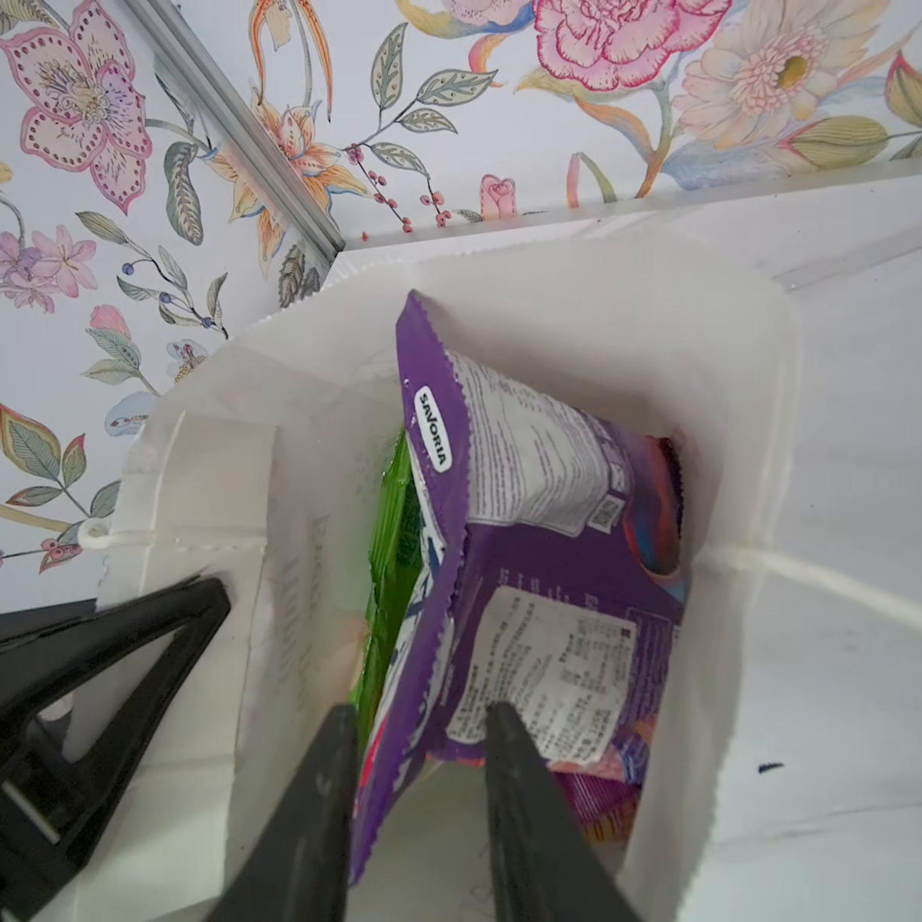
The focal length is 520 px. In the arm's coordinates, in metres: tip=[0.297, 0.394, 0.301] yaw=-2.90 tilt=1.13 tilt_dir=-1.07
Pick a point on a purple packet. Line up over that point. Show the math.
Purple packet: at (559, 462)
Spot straight below the gripper: (645, 783)
Gap right in the picture ≈ 0.028 m (measured parallel to the ground, though from here the point appears left of the landing spot)
Gap up in the picture ≈ 0.065 m
Picture right, in the arm's axes = (cos(yaw), sin(yaw)) = (cos(-2.90), sin(-2.90)) = (-0.971, -0.239)
Picture up, in the arm's axes = (-sin(yaw), cos(yaw)) = (0.239, -0.971)
Move = gap right × picture right + gap up × picture up = 0.028 × (-0.971, -0.239) + 0.065 × (0.239, -0.971) = (-0.012, -0.070) m
Target = tip + move = (0.297, 0.394) + (-0.012, -0.070) = (0.285, 0.324) m
Length of the move = √((-0.012)² + (-0.070)²) = 0.071 m
Lined up before the move (within 0.02 m)? 0.071 ≥ 0.02, so no
